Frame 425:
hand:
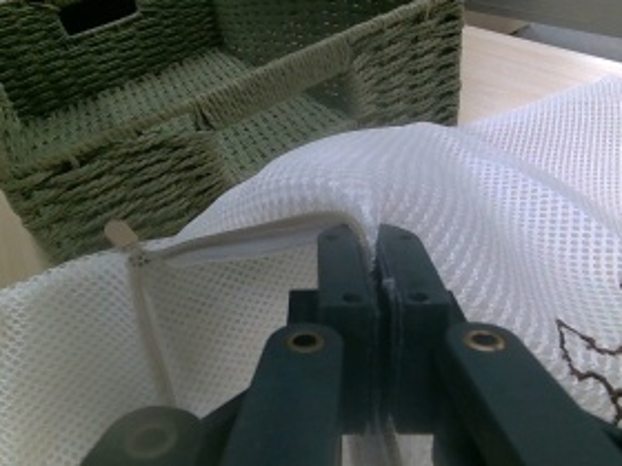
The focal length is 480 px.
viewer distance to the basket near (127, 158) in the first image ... 21.3 cm
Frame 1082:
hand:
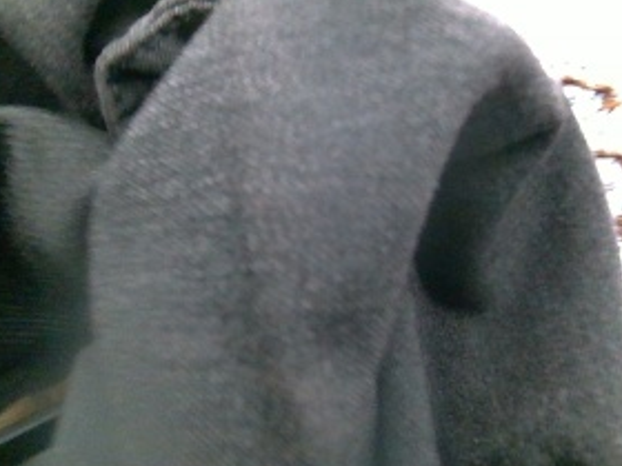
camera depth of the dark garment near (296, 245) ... 6.1 cm
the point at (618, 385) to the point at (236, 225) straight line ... 5.9 cm
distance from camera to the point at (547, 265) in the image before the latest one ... 18.0 cm
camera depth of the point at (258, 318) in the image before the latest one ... 16.2 cm
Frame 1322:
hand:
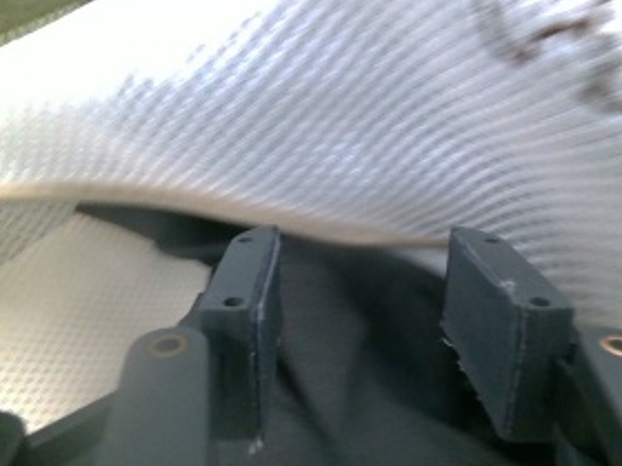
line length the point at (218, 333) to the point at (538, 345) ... 4.8 cm
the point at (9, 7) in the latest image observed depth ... 20.1 cm
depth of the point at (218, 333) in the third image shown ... 7.3 cm
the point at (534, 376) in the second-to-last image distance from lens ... 7.3 cm
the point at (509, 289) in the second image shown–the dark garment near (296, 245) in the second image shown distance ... 3.9 cm
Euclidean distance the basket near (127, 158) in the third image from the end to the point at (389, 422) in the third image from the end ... 17.3 cm
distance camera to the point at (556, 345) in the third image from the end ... 16.0 cm
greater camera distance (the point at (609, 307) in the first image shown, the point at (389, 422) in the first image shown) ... the point at (609, 307) in the first image shown
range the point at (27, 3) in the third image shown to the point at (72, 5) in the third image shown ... 1.9 cm
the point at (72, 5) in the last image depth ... 21.8 cm
